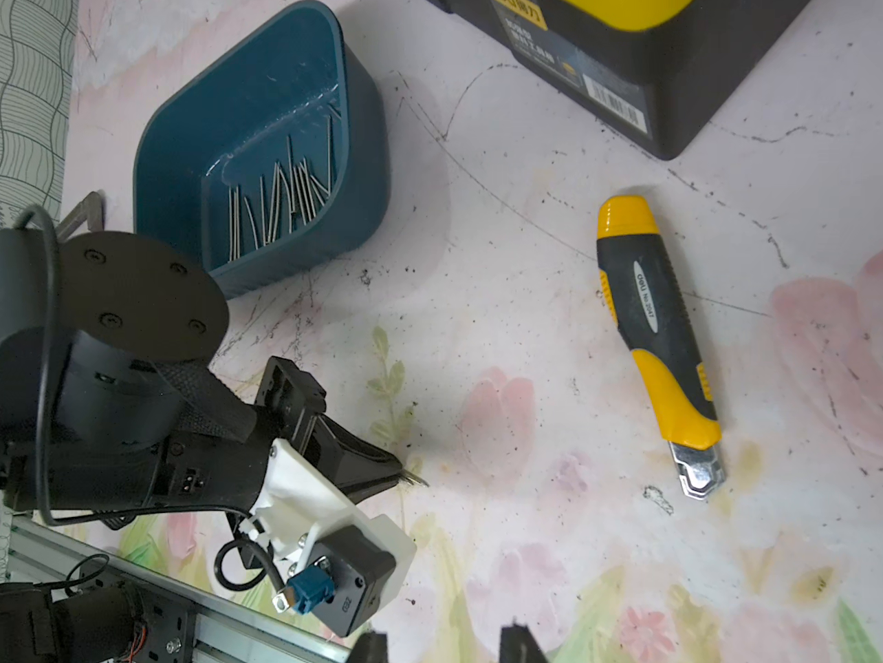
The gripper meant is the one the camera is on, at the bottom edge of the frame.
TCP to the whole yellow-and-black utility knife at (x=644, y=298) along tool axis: 17.9 cm.
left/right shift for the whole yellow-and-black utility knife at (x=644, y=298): Right 10.7 cm.
